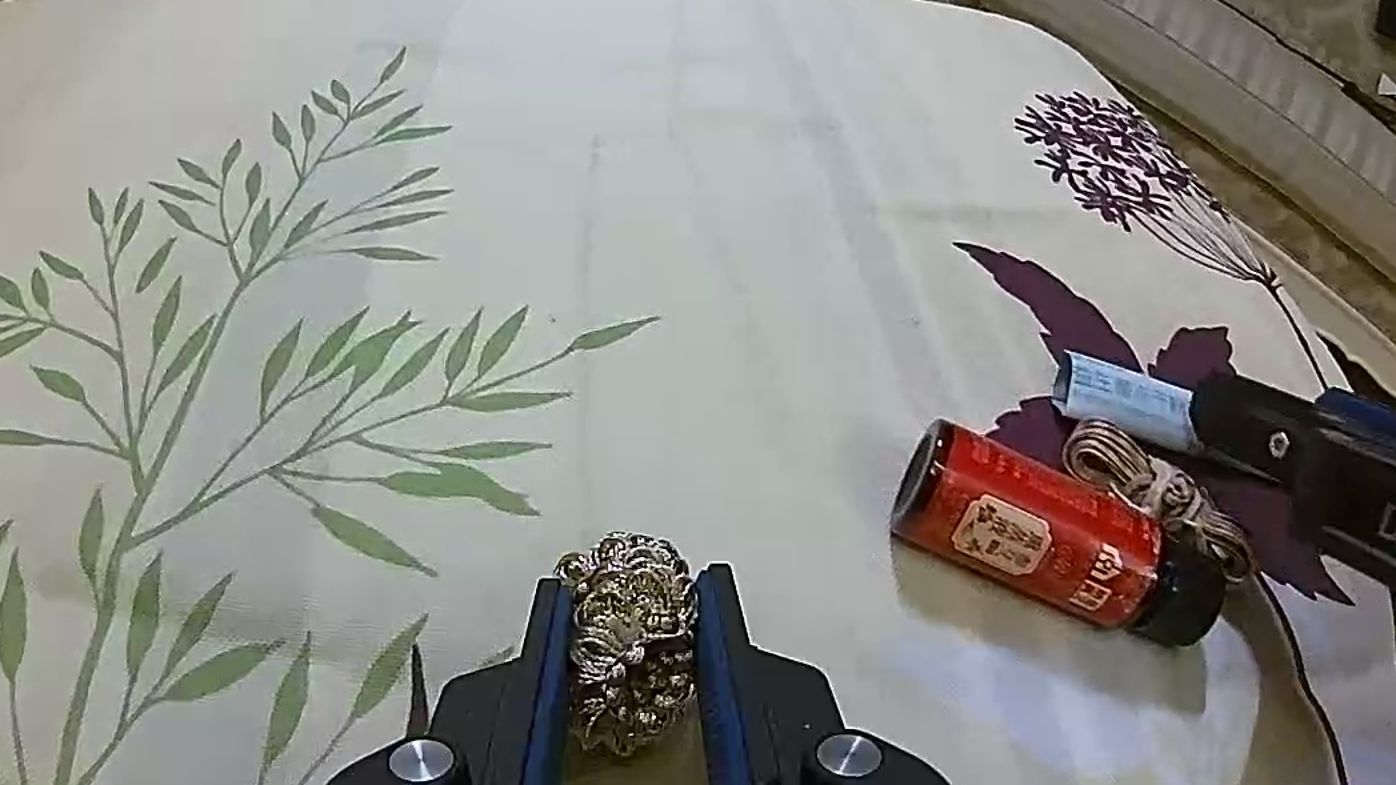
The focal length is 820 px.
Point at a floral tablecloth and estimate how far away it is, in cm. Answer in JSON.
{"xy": [623, 173], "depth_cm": 21.9}
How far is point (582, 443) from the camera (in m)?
0.16
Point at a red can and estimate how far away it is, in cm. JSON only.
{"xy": [1050, 540], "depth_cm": 13.3}
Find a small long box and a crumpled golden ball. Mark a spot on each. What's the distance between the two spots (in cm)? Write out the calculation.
Small long box: at (1130, 403), depth ≈ 17.2 cm
Crumpled golden ball: at (630, 653), depth ≈ 11.2 cm
Difference in the image plane ≈ 12.6 cm
Depth difference = 17.2 - 11.2 = 6.0 cm
Distance = √(difference in the image plane² + depth difference²) = √(12.6² + 6.0²) = 14.0 cm
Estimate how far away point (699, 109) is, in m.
0.25
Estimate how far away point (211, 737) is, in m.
0.11
